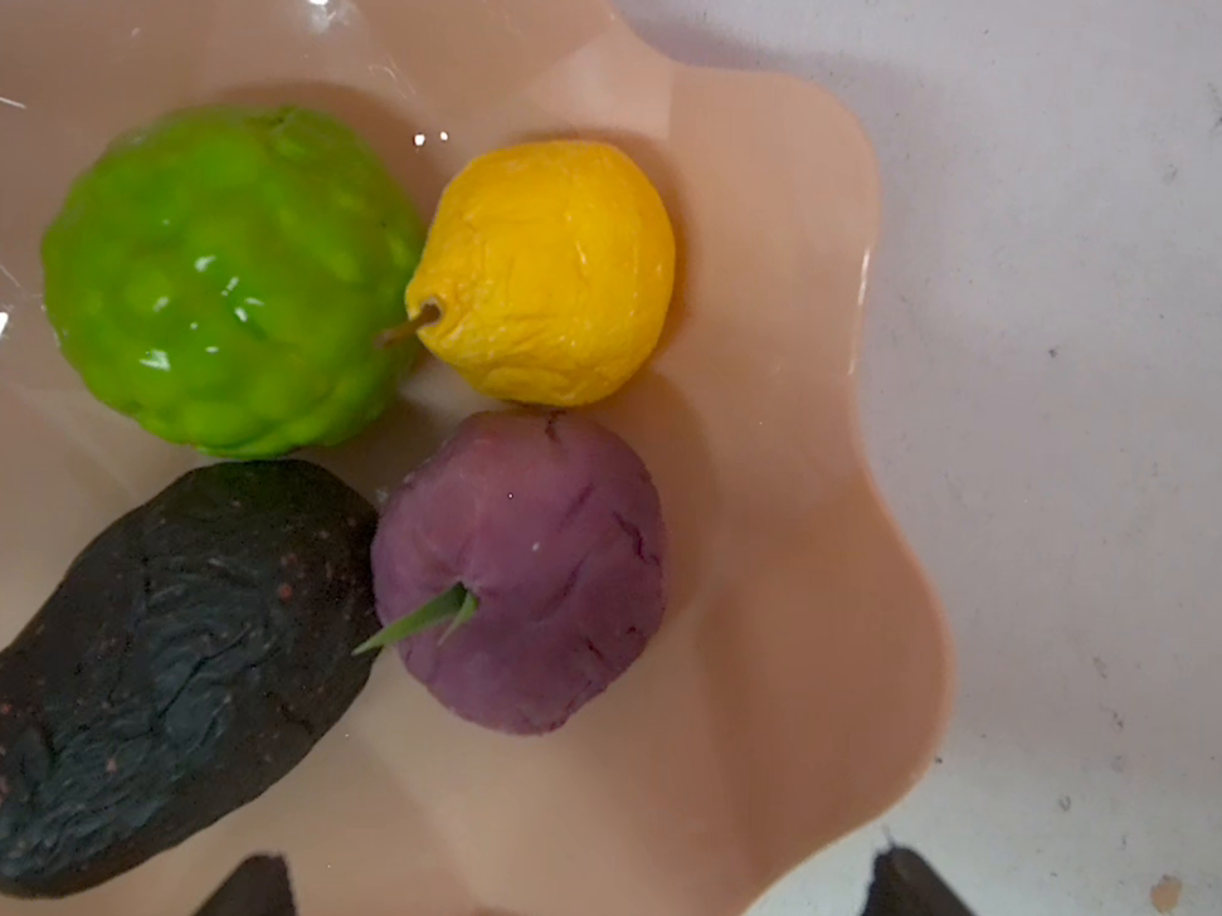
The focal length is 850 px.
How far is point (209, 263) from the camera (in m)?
0.150
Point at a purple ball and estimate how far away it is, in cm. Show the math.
Location: (522, 517)
Endpoints: (414, 675), (635, 454)
Size in the image = √((635 - 414)² + (675 - 454)²) = 313 px
Real size ≈ 5.5 cm
Distance from the camera = focal length × real size / size in the image = 850 × 5.5 / 313 = 14.9 cm
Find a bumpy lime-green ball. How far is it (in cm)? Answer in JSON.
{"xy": [229, 249], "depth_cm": 15.0}
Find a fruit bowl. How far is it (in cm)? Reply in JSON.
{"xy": [522, 883], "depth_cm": 16.6}
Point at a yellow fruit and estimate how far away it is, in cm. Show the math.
Location: (548, 266)
Endpoints: (430, 226), (666, 314)
Size in the image = √((666 - 430)² + (314 - 226)²) = 252 px
Real size ≈ 4.8 cm
Distance from the camera = focal length × real size / size in the image = 850 × 4.8 / 252 = 16.2 cm
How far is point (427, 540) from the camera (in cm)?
15.3
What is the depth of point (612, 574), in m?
0.151
